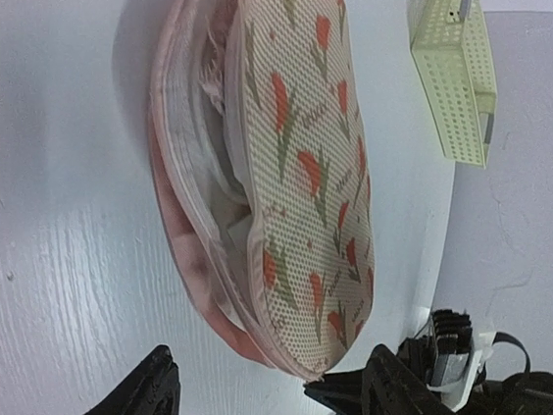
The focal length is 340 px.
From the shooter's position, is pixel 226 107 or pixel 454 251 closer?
pixel 226 107

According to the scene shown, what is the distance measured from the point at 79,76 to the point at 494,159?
75.8cm

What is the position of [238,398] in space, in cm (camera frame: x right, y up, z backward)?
(-3.5, -17.8, -27.6)

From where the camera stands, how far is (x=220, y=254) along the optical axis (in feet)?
0.581

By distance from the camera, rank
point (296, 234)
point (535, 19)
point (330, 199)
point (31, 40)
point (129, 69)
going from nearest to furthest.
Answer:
point (31, 40)
point (129, 69)
point (296, 234)
point (330, 199)
point (535, 19)

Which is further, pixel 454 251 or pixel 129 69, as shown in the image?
pixel 454 251

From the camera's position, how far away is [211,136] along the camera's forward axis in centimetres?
16.1

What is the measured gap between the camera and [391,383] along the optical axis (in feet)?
0.245

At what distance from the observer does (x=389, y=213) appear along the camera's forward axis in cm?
43.0

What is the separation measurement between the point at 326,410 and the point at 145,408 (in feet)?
1.437

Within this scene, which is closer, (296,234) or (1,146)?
(1,146)

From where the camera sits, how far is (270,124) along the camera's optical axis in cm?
15.9

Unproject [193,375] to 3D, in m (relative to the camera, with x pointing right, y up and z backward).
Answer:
(-0.063, -0.130, -0.232)

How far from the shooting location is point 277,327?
189 mm

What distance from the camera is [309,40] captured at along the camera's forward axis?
0.167 metres

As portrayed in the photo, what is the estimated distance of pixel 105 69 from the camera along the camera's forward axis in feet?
0.495

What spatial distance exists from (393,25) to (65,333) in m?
0.458

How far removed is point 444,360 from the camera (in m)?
0.171

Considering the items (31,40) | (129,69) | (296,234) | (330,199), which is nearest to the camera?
(31,40)

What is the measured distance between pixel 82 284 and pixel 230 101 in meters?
0.128

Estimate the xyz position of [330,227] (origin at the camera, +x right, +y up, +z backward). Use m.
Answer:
(0.036, -0.013, -0.222)

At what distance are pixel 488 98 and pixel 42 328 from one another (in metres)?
0.784

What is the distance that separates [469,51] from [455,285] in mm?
528
